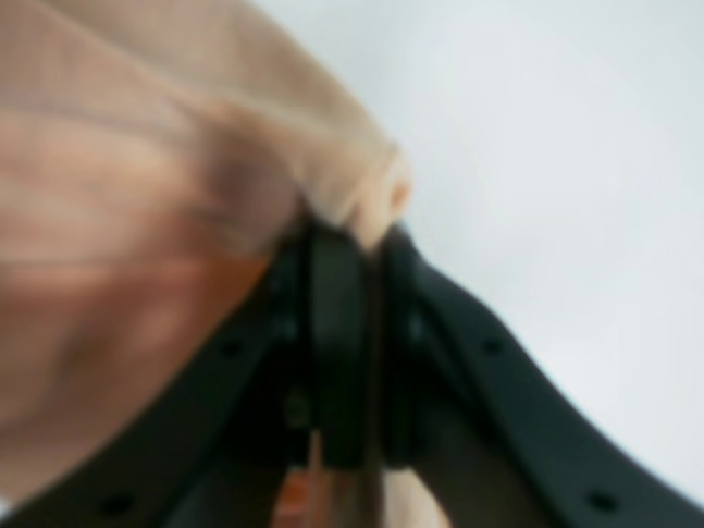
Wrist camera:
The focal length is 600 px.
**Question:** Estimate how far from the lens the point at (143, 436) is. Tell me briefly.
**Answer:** The depth is 6.9 centimeters.

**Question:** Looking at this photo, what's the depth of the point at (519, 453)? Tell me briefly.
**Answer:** I'd estimate 6.4 centimeters.

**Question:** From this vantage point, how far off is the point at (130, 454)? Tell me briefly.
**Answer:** Approximately 6.6 centimeters.

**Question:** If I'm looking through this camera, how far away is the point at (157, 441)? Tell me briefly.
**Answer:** About 6.8 centimeters from the camera.

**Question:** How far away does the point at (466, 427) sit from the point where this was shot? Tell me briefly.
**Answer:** Estimated at 7.7 centimeters.

